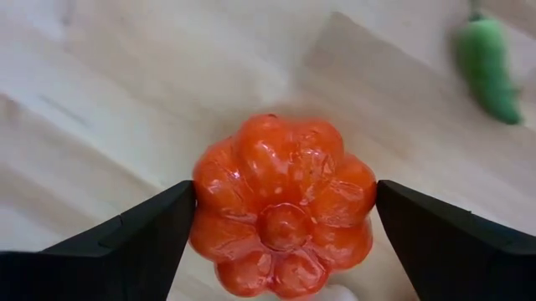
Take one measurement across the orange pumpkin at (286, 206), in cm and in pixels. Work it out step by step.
Actual size: about 6.3 cm
Edge pixels: (198, 202), (368, 211)
Size in the image = sqrt((368 - 198)^2 + (211 - 202)^2) = 170 px
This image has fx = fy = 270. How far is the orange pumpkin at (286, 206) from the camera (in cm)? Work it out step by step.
Distance = focal length * actual size / size in the image = 270 * 6.3 / 170 = 10.0 cm
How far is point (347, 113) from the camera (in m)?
0.141
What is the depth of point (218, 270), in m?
0.106
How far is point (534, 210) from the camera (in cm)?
13.9
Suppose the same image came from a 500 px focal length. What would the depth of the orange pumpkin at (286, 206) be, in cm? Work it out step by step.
Distance = focal length * actual size / size in the image = 500 * 6.3 / 170 = 18.5 cm
